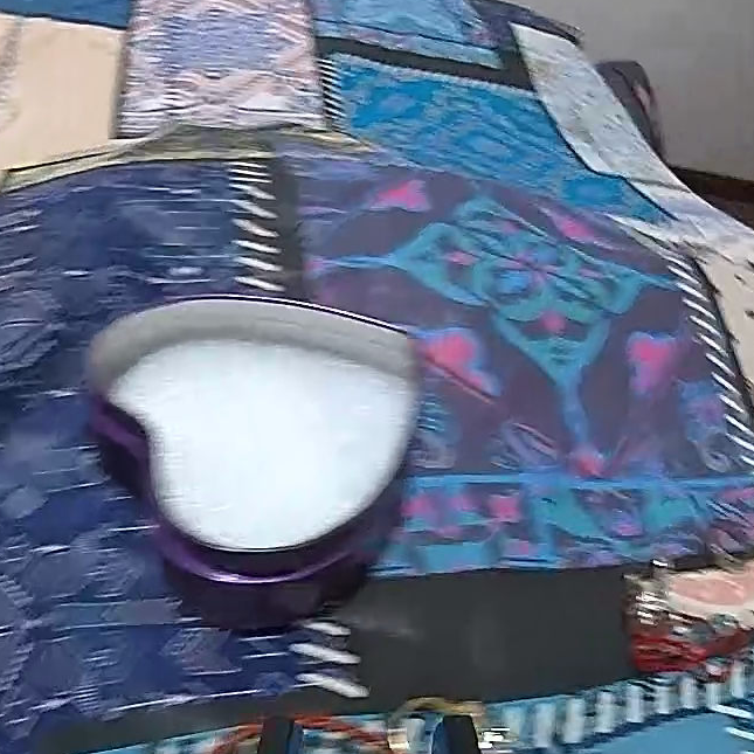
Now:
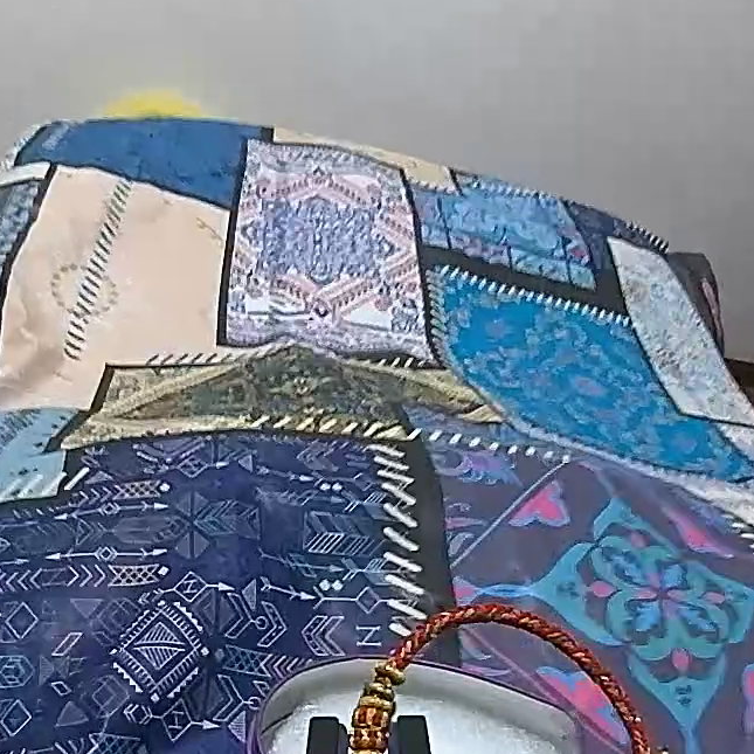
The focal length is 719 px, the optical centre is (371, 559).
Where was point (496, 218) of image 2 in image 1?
[394, 11]
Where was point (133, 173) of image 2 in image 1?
[28, 10]
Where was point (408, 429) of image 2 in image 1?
[272, 151]
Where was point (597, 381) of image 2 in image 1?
[501, 143]
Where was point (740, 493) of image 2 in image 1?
[646, 225]
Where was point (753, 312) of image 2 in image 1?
[695, 120]
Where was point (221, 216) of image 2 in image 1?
[114, 35]
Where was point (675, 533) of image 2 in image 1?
[550, 225]
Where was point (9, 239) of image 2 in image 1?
out of view
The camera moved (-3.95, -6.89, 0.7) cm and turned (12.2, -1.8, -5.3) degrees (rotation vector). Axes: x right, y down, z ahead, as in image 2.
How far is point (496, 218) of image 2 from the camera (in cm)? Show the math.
In image 1: (394, 11)
Lens distortion: too large to triangulate
Depth by eye ≈ 67.0 cm
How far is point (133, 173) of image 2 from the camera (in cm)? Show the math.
In image 1: (28, 10)
Lens distortion: too large to triangulate
Depth by eye ≈ 54.3 cm
